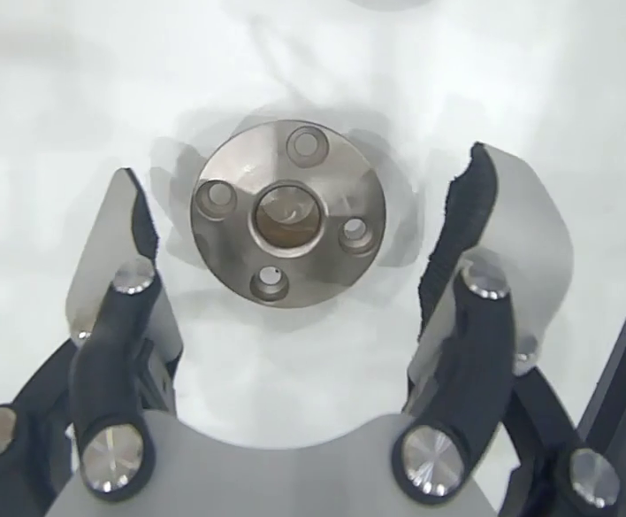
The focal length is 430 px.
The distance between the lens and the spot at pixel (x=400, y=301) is 0.40 metres.
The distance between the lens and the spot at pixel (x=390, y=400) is 0.43 metres.
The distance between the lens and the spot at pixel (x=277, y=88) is 0.33 metres.
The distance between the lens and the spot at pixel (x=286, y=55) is 0.32 metres.
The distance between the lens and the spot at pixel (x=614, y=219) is 0.38 metres.
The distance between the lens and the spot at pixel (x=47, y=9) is 0.30 metres.
